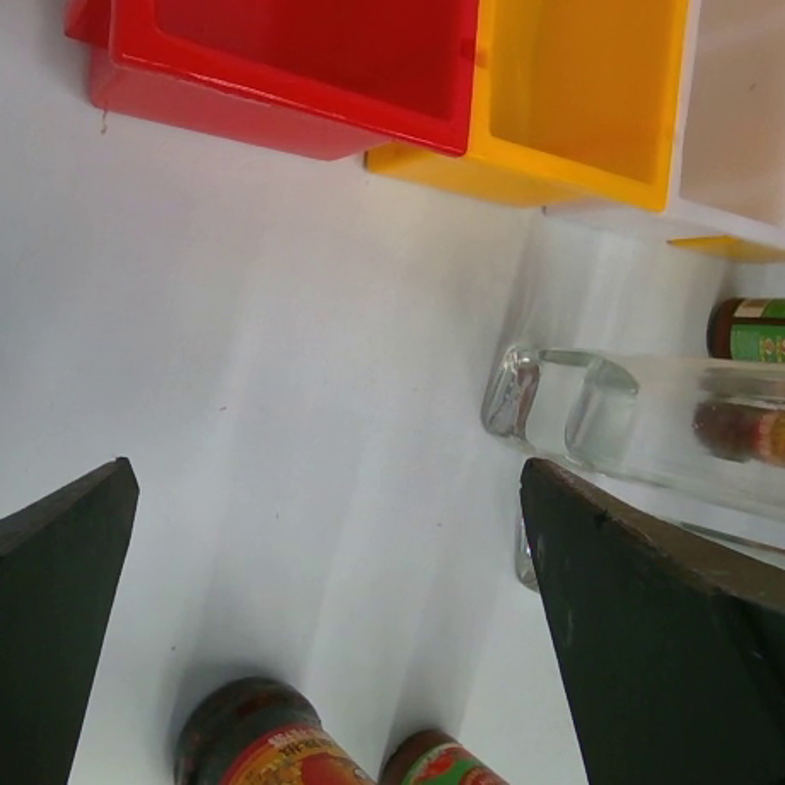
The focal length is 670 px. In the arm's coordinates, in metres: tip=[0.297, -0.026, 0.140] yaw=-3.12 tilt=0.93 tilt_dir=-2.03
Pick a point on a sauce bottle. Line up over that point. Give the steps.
Sauce bottle: at (784, 331)
Spot straight below the gripper: (152, 417)
Gap right in the image ≈ 0.401 m
Gap up in the image ≈ 0.030 m
Image right, in the arm's axes = (cos(yaw), sin(yaw)) = (cos(-3.12), sin(-3.12)) = (-1.000, -0.022)
Image up, in the arm's axes = (-sin(yaw), cos(yaw)) = (0.022, -1.000)
Move = gap right × image right + gap up × image up = 0.401 × (-1.000, -0.022) + 0.030 × (0.022, -1.000) = (-0.400, -0.039) m
New position = tip + move = (0.297, -0.026) + (-0.400, -0.039) = (-0.103, -0.065) m
Distance to move = √((-0.400)² + (-0.039)²) = 0.402 m
Lined up before the move (within 0.02 m)? 0.402 ≥ 0.02, so no
